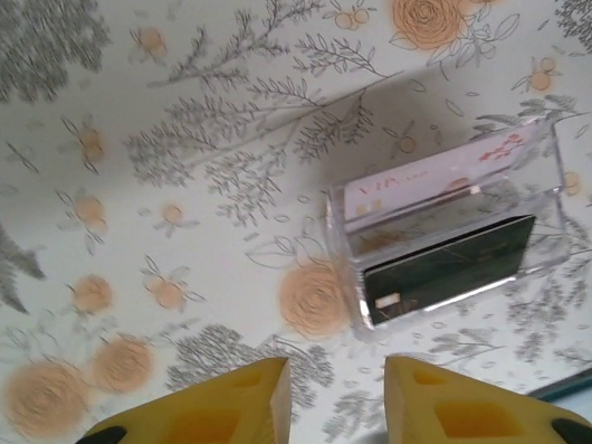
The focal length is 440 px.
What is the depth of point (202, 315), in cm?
22.9
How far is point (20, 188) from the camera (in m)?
0.222
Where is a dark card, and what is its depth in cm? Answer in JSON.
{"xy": [413, 282], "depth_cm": 20.5}
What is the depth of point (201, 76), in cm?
23.3
